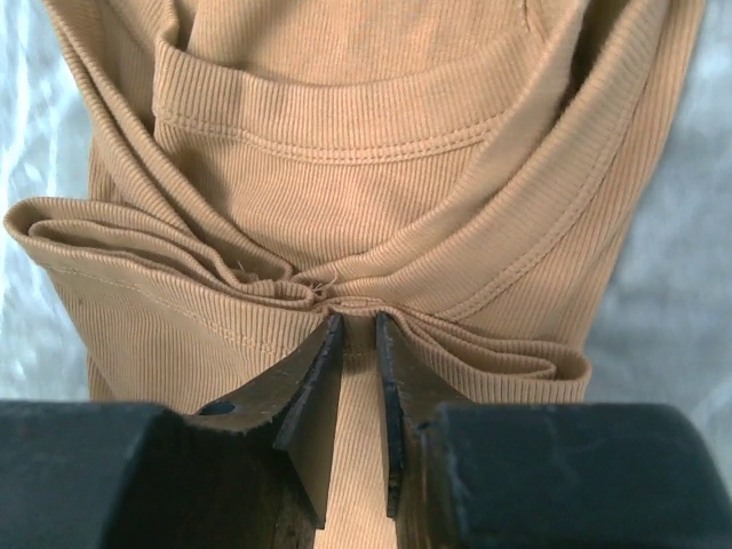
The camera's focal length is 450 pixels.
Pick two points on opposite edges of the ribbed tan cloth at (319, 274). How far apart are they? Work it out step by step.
Real size ≈ 19.8 cm
Opposite edges: (49, 274), (609, 274)
Size in the image = 609 − 49 = 560 px
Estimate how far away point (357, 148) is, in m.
0.143
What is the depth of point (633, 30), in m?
0.108
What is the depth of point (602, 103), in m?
0.116
